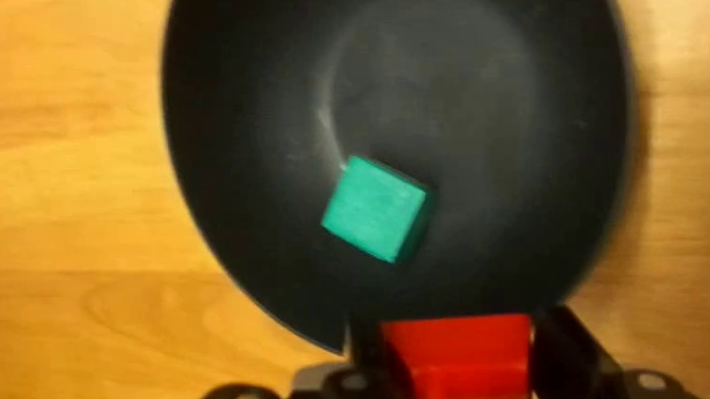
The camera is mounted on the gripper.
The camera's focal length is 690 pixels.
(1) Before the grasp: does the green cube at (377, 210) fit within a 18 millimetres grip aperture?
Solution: nope
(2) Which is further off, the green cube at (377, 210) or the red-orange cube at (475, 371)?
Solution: green cube
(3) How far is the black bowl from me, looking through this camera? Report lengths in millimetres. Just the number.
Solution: 273
